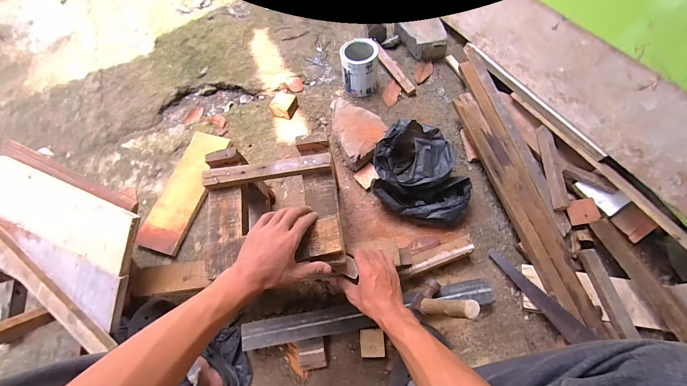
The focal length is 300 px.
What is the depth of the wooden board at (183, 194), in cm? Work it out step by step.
Edges: (211, 135), (153, 250)
Actual span ≈ 35.7 cm
Span in the image = √((211 - 153)² + (250 - 135)²) = 129 px
Distance = focal length × actual span / span in the image = 300 × 35.7 / 129 = 83.0 cm
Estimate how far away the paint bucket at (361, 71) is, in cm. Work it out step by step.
Edges: (359, 38), (359, 97)
Actual span ≈ 17.9 cm
Span in the image = 97 - 38 = 59 px
Distance = focal length × actual span / span in the image = 300 × 17.9 / 59 = 91.0 cm
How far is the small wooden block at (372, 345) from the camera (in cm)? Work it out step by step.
Edges: (372, 328), (372, 358)
Actual span ≈ 6.5 cm
Span in the image = 358 - 328 = 30 px
Distance = focal length × actual span / span in the image = 300 × 6.5 / 30 = 65.0 cm
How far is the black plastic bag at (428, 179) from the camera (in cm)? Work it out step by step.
Edges: (416, 120), (417, 223)
Actual span ≈ 25.9 cm
Span in the image = √((417 - 416)² + (223 - 120)²) = 103 px
Distance = focal length × actual span / span in the image = 300 × 25.9 / 103 = 75.4 cm
